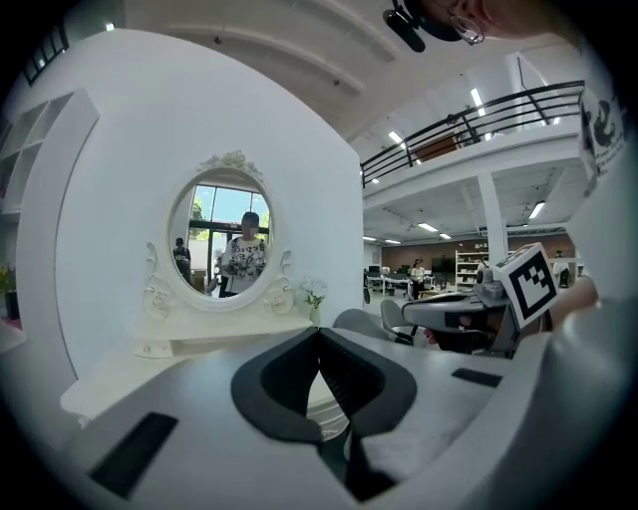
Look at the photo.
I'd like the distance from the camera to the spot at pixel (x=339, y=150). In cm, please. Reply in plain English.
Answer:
The camera is 96.4 cm from the spot at pixel (x=339, y=150).
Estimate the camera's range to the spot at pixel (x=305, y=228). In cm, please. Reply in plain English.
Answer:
78.2 cm.
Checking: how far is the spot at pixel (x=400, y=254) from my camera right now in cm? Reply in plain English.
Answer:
The camera is 457.1 cm from the spot at pixel (x=400, y=254).
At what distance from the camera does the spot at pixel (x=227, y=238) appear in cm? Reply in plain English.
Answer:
Maybe 57.0 cm.
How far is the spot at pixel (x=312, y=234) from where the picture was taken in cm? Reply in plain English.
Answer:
Roughly 80.9 cm from the viewpoint.
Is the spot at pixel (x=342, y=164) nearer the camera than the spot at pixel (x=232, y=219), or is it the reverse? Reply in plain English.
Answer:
That's the spot at pixel (x=232, y=219).
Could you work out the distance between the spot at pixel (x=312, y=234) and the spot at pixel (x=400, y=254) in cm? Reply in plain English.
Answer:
Roughly 463.2 cm.
